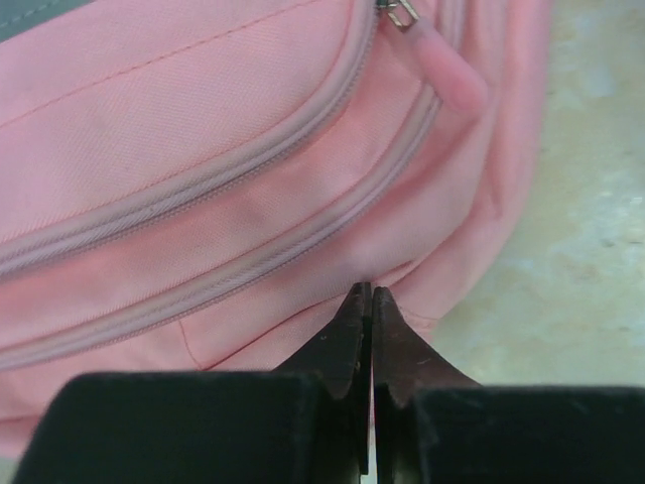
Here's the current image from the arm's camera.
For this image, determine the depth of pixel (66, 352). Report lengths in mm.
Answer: around 158 mm
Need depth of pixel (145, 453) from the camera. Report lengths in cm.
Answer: around 3.2 cm
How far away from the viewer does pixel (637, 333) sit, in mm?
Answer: around 177 mm
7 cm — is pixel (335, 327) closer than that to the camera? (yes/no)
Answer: no
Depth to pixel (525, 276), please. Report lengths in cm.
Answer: around 19.0 cm
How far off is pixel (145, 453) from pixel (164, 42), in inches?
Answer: around 4.9 in
